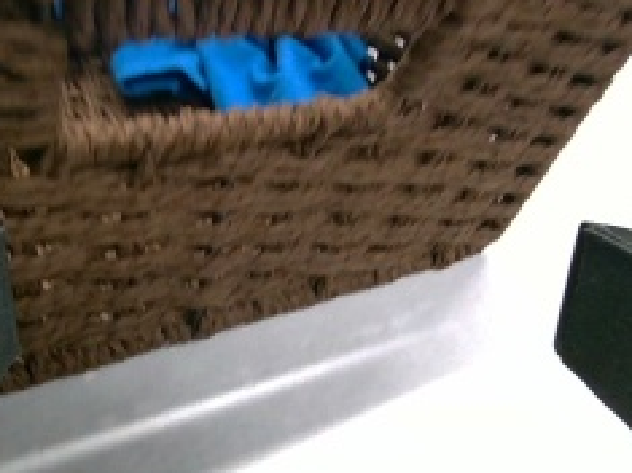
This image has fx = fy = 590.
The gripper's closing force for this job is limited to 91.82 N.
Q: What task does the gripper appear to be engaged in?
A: It appears to be handling cloth items kept in a woven basket.
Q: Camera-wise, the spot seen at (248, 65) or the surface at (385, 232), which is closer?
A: I'd say the surface at (385, 232).
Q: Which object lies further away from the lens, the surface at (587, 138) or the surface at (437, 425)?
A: The surface at (587, 138) is further.
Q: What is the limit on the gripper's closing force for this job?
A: The closing force is limited to 91.82 N.
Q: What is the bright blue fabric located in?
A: A brown woven basket.
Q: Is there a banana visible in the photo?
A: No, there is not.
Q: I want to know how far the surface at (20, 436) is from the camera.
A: 0.139 metres or so.
